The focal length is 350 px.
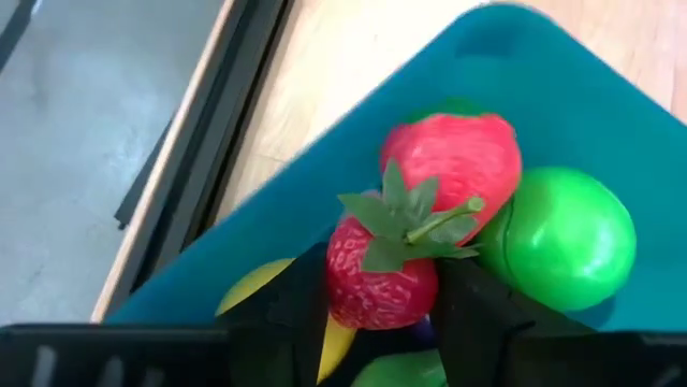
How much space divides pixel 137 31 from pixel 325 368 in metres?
1.391

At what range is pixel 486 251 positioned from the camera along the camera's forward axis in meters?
0.112

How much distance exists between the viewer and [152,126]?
3.504 ft

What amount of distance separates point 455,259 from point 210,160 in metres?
0.104

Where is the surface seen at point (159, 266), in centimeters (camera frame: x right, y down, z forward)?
(-7.1, 2.6, 13.1)

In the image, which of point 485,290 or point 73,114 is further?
point 73,114

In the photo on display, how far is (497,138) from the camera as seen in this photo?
0.096 m

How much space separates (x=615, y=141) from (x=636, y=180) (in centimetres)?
1.4

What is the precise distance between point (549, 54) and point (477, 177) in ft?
0.159

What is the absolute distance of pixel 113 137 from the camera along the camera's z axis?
1060 mm

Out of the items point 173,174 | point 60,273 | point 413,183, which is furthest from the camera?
point 60,273

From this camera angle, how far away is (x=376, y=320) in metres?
0.085

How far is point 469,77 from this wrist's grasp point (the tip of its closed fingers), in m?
0.066

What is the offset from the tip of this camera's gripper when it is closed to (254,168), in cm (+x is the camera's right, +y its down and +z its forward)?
(-5.2, -3.2, 4.9)

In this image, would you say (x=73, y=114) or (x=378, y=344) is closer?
(x=378, y=344)

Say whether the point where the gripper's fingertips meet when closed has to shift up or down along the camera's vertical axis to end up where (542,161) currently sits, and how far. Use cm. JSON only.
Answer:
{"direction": "up", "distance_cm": 3.2}

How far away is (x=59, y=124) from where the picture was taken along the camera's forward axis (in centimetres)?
107.1

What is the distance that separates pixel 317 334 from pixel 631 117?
0.106m

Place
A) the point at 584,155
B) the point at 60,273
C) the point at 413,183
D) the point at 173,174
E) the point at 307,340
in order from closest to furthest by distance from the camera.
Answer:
the point at 307,340, the point at 413,183, the point at 584,155, the point at 173,174, the point at 60,273

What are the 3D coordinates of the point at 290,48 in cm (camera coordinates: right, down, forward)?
(-2.8, -7.4, 17.4)

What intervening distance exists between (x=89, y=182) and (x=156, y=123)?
259 mm

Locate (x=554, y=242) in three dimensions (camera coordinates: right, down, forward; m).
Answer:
(0.062, 0.014, 0.103)

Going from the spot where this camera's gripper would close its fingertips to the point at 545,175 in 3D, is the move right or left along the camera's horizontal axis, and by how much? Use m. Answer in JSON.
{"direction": "right", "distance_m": 0.053}

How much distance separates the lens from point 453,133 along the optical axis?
0.096 meters

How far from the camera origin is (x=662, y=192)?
104mm

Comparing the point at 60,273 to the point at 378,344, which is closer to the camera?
the point at 378,344

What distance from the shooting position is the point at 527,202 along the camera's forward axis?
107mm
